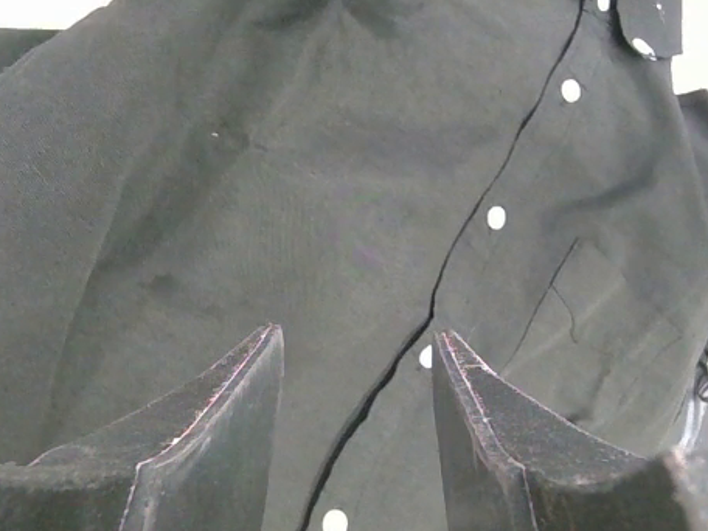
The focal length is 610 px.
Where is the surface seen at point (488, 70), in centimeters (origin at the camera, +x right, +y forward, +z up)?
(7.1, 31.9, 10.3)

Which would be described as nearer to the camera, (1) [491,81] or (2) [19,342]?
(2) [19,342]

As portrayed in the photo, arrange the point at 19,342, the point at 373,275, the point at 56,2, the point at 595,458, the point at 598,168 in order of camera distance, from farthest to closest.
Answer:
the point at 598,168, the point at 373,275, the point at 56,2, the point at 19,342, the point at 595,458

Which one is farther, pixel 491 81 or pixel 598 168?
pixel 598 168

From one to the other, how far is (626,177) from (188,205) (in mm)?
261

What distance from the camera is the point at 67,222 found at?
0.194 metres

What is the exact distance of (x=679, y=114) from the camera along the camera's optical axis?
37.3cm

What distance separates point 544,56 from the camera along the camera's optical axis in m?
0.344

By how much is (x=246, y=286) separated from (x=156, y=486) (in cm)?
18.3

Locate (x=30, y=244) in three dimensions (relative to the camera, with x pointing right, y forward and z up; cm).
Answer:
(-9.8, 18.7, 0.6)

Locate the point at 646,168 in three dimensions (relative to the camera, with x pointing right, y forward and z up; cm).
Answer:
(17.8, 36.0, 5.9)

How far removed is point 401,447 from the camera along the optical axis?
0.944ft

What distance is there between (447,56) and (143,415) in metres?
0.256

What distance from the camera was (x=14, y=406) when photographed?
18.6 cm

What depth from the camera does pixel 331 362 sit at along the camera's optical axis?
26.8 centimetres

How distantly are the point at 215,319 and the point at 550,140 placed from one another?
0.724 feet

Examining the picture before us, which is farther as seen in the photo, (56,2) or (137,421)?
(56,2)

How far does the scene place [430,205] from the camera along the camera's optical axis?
300 mm

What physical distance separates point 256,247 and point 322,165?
0.047m

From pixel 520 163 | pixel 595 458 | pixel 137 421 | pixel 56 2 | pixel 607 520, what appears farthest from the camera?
pixel 520 163

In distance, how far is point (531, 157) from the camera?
339mm

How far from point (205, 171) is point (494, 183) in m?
0.158

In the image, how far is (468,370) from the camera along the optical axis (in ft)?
0.366
